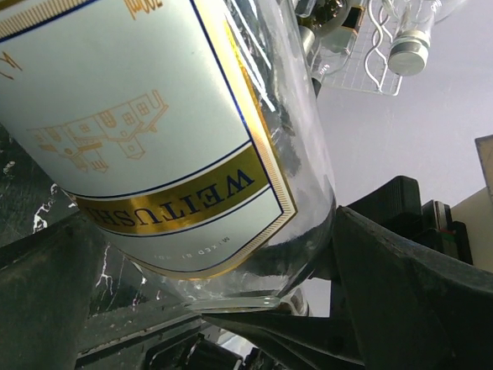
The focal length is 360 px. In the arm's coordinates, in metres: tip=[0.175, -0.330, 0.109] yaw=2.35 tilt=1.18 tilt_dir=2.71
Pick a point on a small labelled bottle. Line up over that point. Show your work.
Small labelled bottle: at (133, 66)
Spot straight below the gripper: (49, 167)
Gap right in the image ≈ -0.052 m (measured in the arm's xy plane; from this camera angle, the point appears right of the landing spot)
Gap up in the image ≈ 0.074 m
Image right, in the arm's axes = (cos(yaw), sin(yaw)) = (cos(2.35), sin(2.35)) = (-0.703, 0.711)
Image up, in the arm's axes = (-sin(yaw), cos(yaw)) = (-0.711, -0.703)
Move = gap right × image right + gap up × image up = -0.052 × (-0.703, 0.711) + 0.074 × (-0.711, -0.703) = (-0.016, -0.089) m
Target = tip + move = (0.175, -0.330) + (-0.016, -0.089) = (0.159, -0.419) m
Length of the move = √((-0.016)² + (-0.089)²) = 0.090 m
Lined up already (within 0.02 m)? 0.090 ≥ 0.02, so no
